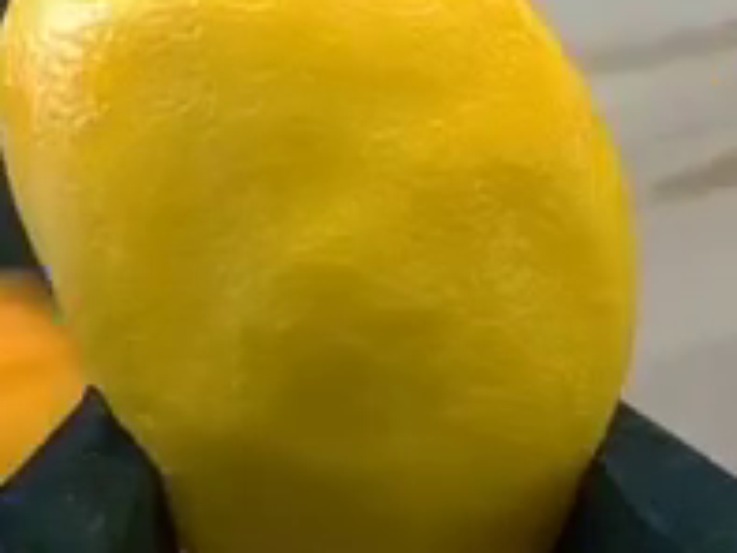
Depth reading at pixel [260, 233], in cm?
8.2 centimeters
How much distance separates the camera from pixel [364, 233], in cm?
8.1 centimeters
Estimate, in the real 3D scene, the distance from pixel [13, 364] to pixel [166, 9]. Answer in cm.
18.4 centimeters
